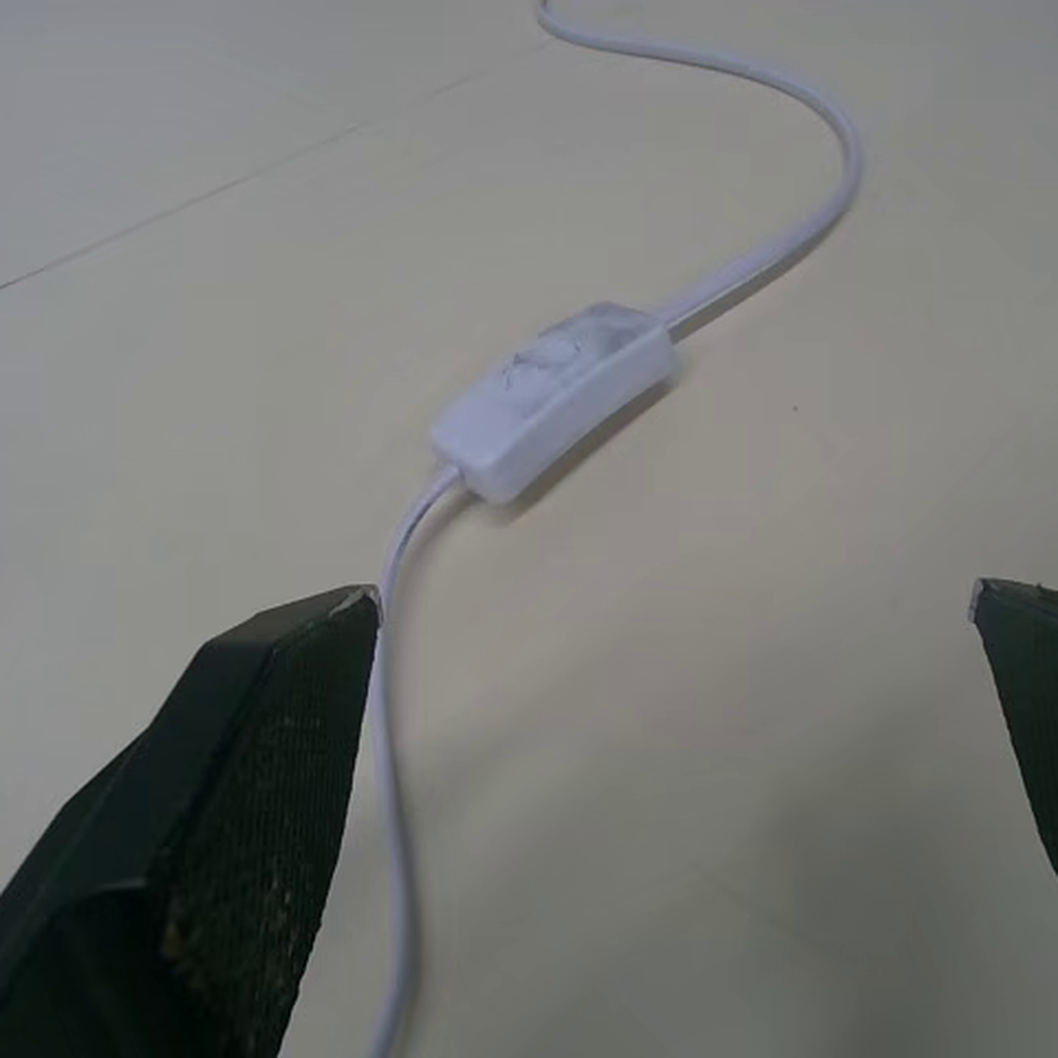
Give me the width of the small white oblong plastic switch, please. About 23 mm
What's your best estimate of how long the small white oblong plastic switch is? About 58 mm
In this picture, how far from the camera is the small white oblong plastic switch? About 188 mm
